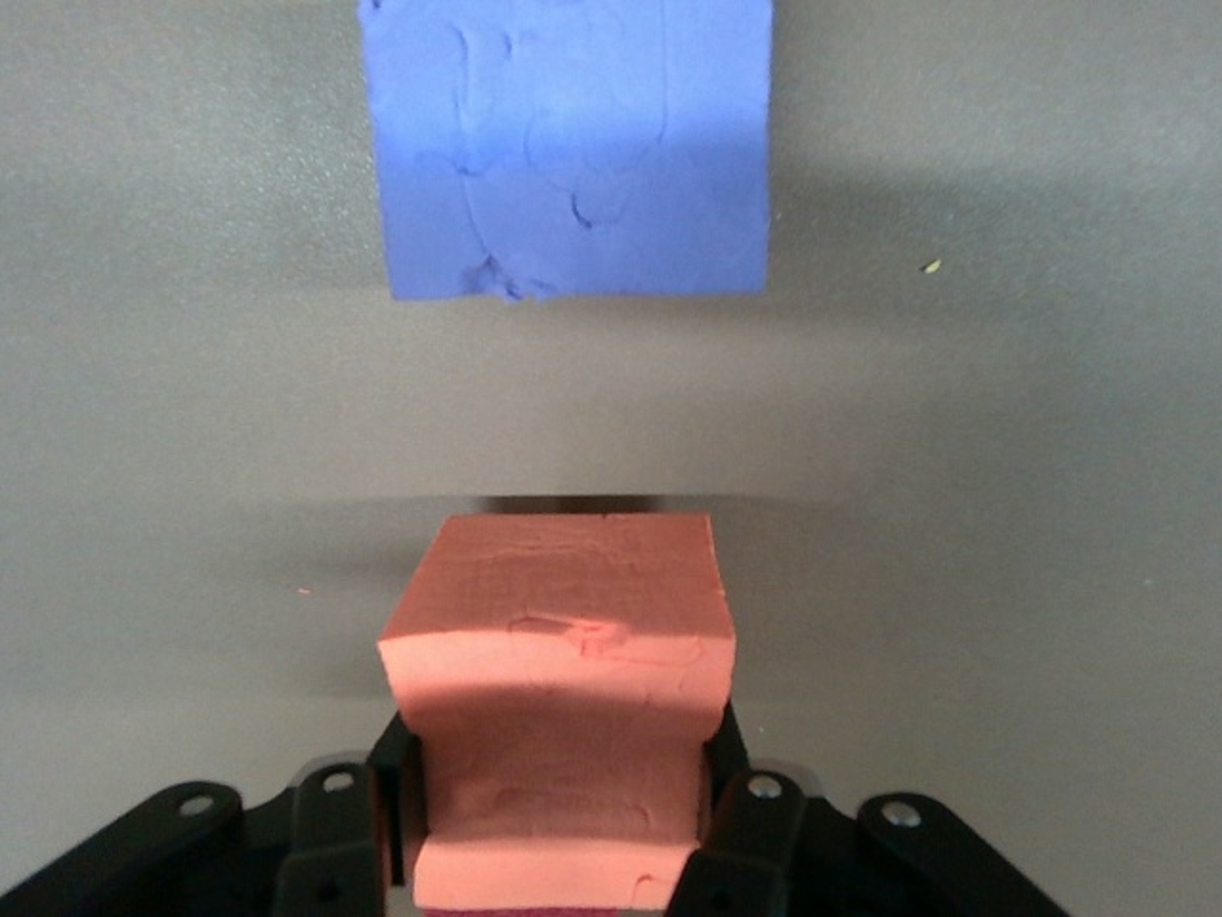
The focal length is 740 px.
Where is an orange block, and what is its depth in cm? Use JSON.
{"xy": [558, 648], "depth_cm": 12.6}
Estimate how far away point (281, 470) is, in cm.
19.5
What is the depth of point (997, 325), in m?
0.182
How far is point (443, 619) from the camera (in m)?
0.128
